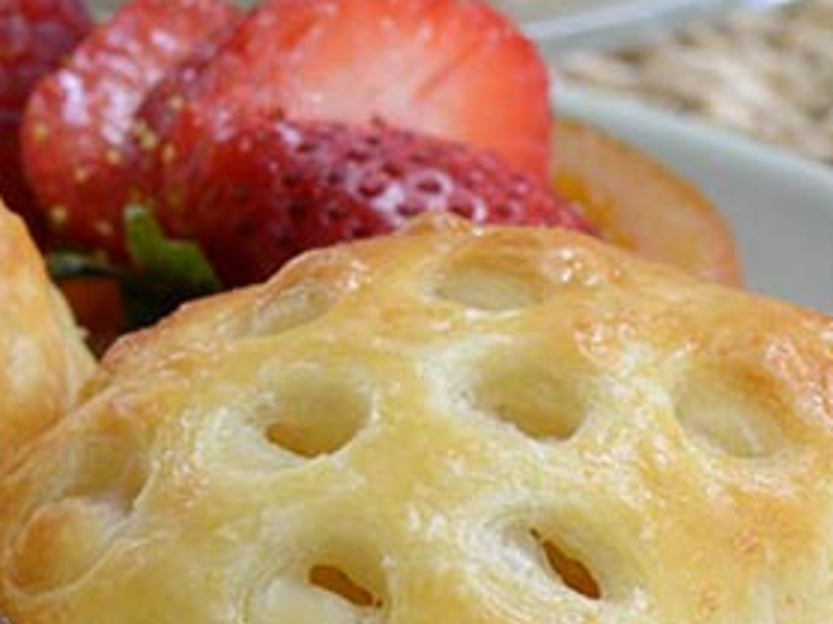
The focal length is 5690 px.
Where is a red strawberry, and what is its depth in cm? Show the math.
Pixel: (332, 189)
Edges: (165, 195), (577, 210)
Span in pixels = √((577 − 165)² + (210 − 195)²) = 412 px
True span ≈ 3.2 cm
Distance from the camera = focal length × true span / span in pixels = 5690 × 3.2 / 412 = 44.2 cm
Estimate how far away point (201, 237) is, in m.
0.442
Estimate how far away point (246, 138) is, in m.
0.441
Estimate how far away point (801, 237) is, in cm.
45.9
